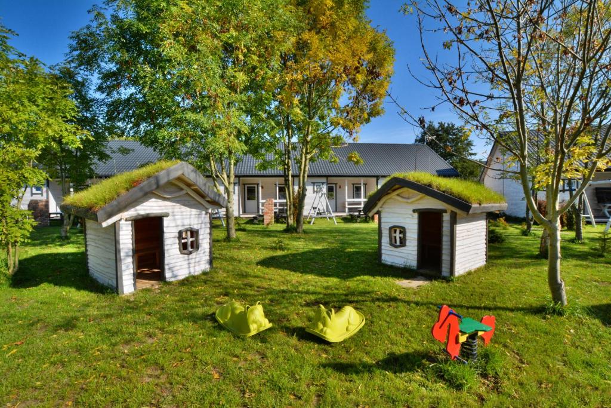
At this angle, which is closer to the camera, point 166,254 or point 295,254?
point 166,254

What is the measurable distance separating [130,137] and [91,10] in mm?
5822

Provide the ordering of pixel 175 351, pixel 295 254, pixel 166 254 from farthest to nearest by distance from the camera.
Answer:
pixel 295 254, pixel 166 254, pixel 175 351

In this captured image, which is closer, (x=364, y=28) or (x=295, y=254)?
(x=295, y=254)

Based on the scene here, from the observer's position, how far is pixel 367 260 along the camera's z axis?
32.0ft

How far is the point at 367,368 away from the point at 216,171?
11871 millimetres

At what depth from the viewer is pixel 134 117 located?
13031mm

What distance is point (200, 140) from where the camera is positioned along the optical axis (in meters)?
11.4

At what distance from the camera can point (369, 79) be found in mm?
14531

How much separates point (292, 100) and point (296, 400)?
12596 millimetres

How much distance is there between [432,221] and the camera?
9.62 metres

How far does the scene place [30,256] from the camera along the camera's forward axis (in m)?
10.4

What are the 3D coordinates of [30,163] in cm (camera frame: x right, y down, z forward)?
(-928, -135, 999)

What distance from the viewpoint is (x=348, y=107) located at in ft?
49.7

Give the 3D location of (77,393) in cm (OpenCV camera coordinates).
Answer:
(-277, 230, 359)

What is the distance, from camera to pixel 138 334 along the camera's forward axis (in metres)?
4.99

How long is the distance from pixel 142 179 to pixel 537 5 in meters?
8.39

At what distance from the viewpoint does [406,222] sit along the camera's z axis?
845cm

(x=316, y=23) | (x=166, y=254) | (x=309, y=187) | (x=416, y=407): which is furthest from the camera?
(x=309, y=187)

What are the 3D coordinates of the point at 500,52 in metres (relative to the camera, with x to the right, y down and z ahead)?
(3.02, -2.34, 4.57)

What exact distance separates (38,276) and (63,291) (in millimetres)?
2041

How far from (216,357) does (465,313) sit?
181 inches

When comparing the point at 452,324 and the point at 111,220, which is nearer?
the point at 452,324
